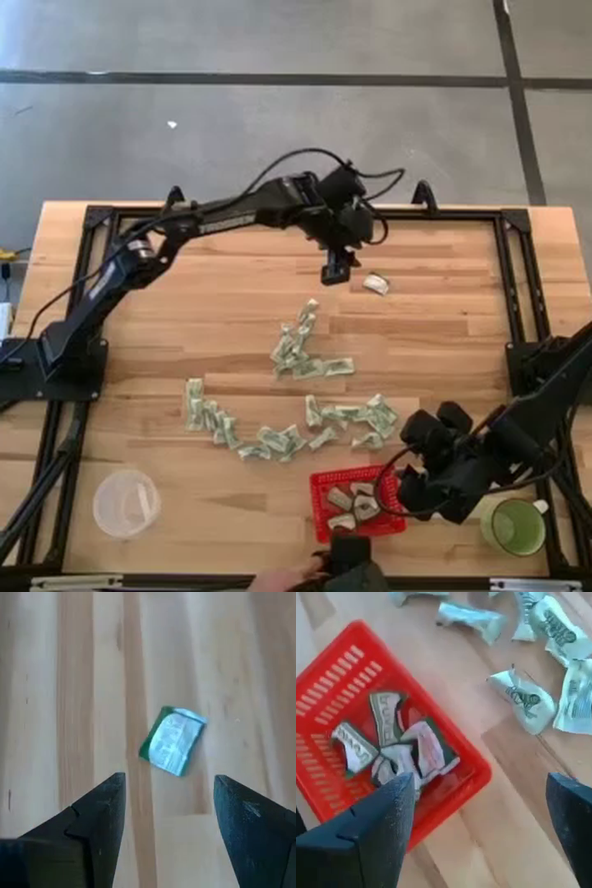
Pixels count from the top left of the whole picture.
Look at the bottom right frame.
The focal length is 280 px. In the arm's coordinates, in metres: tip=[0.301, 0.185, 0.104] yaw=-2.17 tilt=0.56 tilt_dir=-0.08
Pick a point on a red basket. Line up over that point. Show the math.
Red basket: at (309, 709)
Where the gripper would land: (515, 776)
Error right in the image ≈ -0.163 m
Error up in the image ≈ 0.053 m
Image right, in the arm's axes = (cos(yaw), sin(yaw)) = (cos(-2.17), sin(-2.17)) = (-0.564, -0.826)
Image up, in the arm's axes = (-sin(yaw), cos(yaw)) = (0.826, -0.564)
Move = error right · image right + error up · image up = -0.163 · (-0.564, -0.826) + 0.053 · (0.826, -0.564) = (0.136, 0.105) m
New position = tip + move = (0.301, 0.185) + (0.136, 0.105) = (0.437, 0.290) m
Length of the move = √(0.136² + 0.105²) = 0.172 m
Lined up already (within 0.02 m)? 0.172 ≥ 0.02, so no
